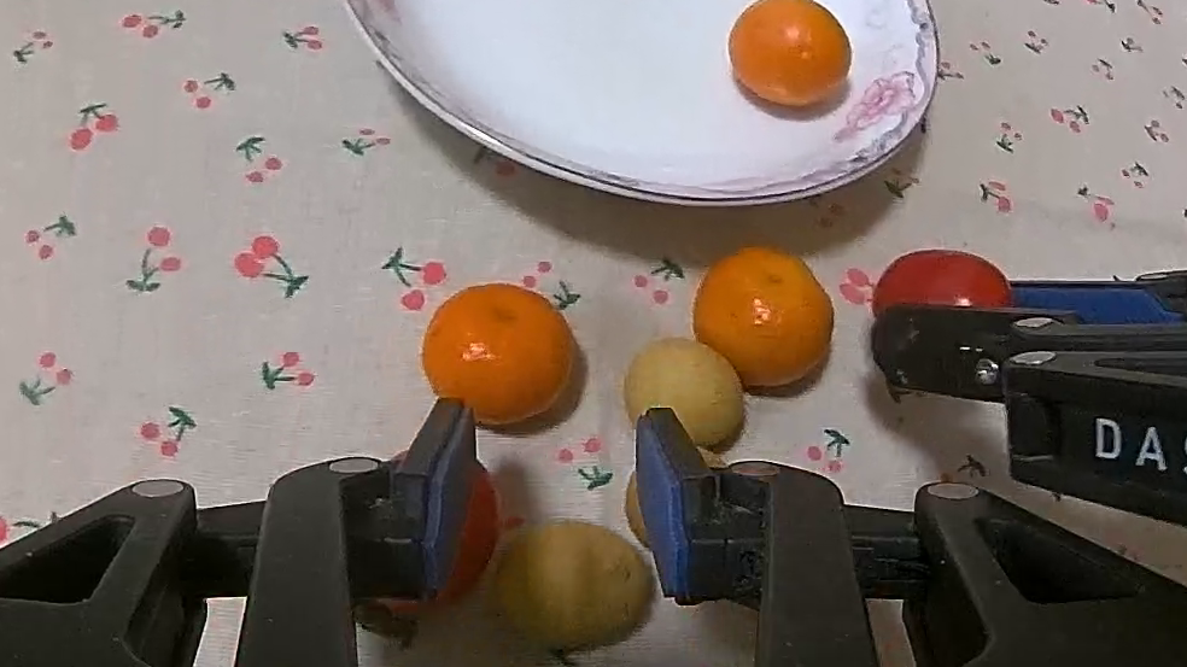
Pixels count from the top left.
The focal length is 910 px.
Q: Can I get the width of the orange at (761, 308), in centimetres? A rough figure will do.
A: 4 centimetres
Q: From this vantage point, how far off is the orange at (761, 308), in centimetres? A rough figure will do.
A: 21 centimetres
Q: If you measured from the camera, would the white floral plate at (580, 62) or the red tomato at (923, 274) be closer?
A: The red tomato
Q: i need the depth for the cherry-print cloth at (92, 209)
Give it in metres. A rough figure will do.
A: 0.21 metres
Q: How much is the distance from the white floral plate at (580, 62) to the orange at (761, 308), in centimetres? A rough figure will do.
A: 10 centimetres
